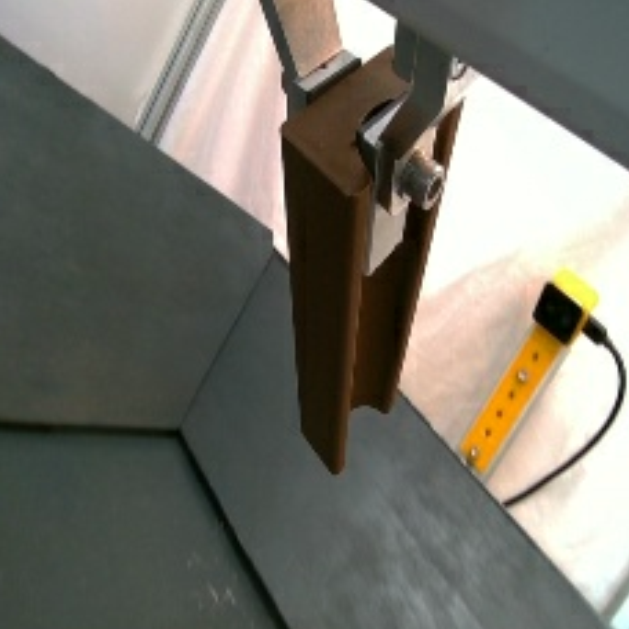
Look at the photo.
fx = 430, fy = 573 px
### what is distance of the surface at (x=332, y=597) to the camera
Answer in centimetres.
34.5 cm.

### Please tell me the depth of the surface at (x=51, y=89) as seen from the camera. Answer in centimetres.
34.0 cm.

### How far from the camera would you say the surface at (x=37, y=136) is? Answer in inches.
12.9 in.

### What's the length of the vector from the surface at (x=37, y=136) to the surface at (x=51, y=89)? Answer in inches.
1.3 in.

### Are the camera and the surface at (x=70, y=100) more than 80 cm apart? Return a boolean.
False

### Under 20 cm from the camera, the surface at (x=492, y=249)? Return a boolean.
False

